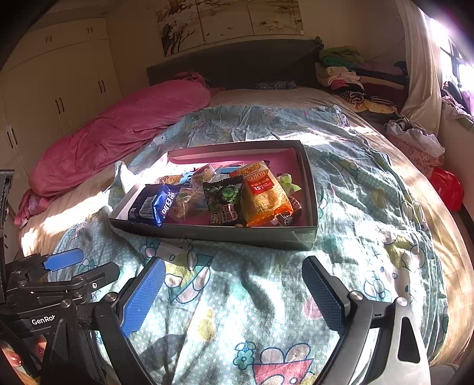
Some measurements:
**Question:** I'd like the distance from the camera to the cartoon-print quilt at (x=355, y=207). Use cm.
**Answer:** It's about 22.6 centimeters away.

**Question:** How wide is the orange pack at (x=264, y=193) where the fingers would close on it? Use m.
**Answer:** I'd estimate 0.047 meters.

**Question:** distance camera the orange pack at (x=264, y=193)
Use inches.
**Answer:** It's about 7.4 inches away.

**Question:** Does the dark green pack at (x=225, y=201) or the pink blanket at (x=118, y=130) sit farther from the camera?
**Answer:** My answer is the pink blanket.

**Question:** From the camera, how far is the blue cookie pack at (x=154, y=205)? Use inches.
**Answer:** Maybe 8.1 inches.

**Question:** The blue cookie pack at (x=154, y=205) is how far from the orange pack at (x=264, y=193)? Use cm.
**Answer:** Estimated: 13.0 centimeters.

